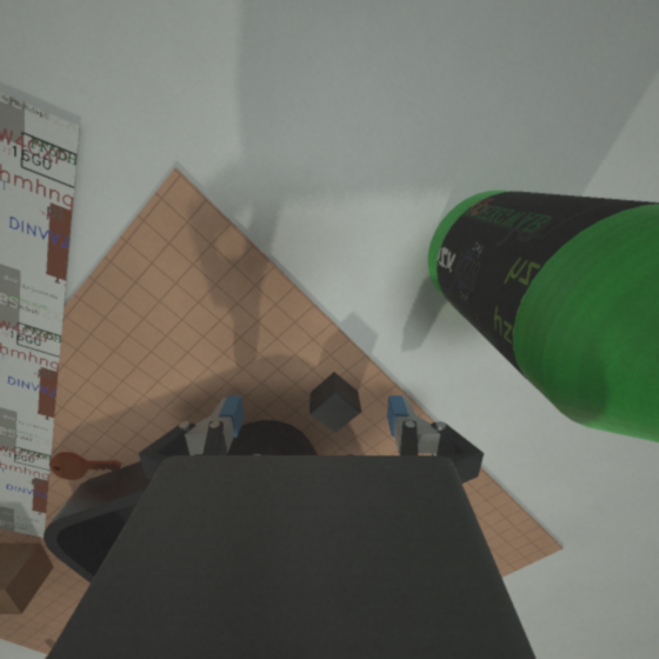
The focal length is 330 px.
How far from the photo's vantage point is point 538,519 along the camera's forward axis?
0.263 meters

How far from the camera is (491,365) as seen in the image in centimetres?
19.9

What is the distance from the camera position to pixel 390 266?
17.1cm

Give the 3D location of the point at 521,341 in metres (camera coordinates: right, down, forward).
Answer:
(0.054, 0.003, 0.091)

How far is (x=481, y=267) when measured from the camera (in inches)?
4.50

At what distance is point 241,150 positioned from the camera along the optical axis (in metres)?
0.147

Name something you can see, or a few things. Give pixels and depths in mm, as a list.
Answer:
- bottle [563,298]: 77 mm
- block [21,574]: 241 mm
- key [78,465]: 218 mm
- cube [334,403]: 180 mm

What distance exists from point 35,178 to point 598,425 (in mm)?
232

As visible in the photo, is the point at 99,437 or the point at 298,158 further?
the point at 99,437

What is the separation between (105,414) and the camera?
20.6 centimetres

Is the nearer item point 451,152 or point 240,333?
point 451,152

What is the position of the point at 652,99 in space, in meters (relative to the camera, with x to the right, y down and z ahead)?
(0.141, -0.100, 0.143)

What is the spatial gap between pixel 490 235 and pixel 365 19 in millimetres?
100

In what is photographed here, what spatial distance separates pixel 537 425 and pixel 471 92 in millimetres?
201

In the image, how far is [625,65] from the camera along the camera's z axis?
0.450 feet

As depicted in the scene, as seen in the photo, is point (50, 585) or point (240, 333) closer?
point (240, 333)

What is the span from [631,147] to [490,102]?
71 mm

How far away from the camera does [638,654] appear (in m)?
0.369
